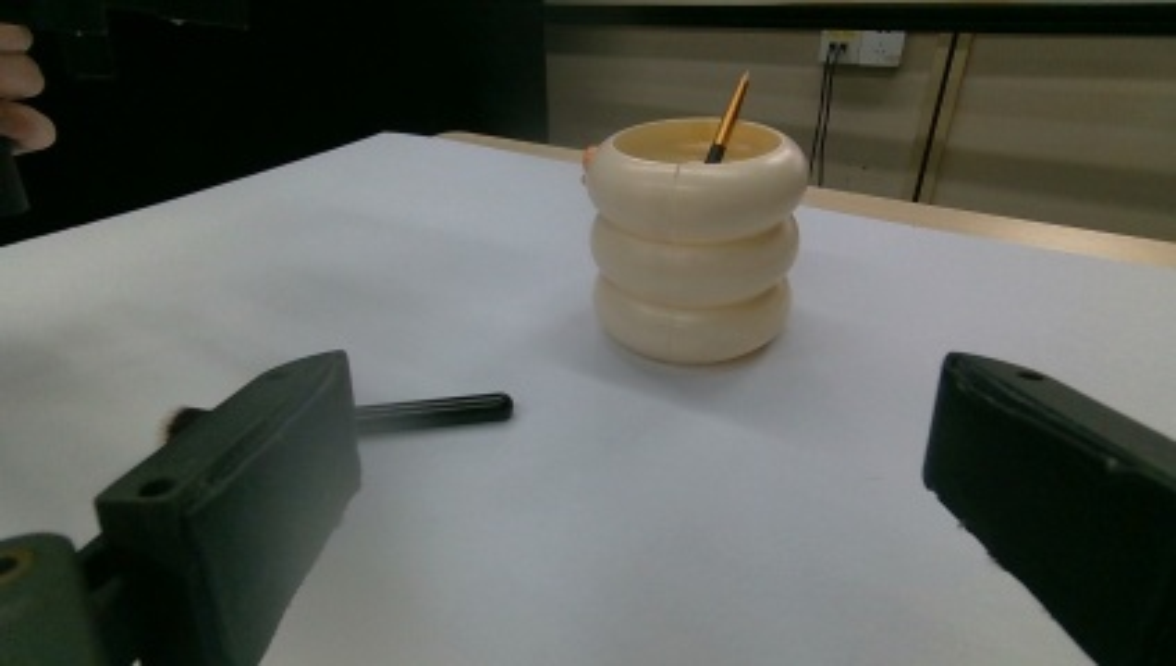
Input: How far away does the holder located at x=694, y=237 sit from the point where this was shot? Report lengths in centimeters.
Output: roughly 25.5 cm
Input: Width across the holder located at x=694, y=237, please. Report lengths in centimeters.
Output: roughly 9.5 cm
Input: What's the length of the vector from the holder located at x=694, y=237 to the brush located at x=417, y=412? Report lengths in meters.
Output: roughly 0.143 m
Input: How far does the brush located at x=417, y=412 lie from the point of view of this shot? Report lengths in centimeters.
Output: roughly 26.6 cm
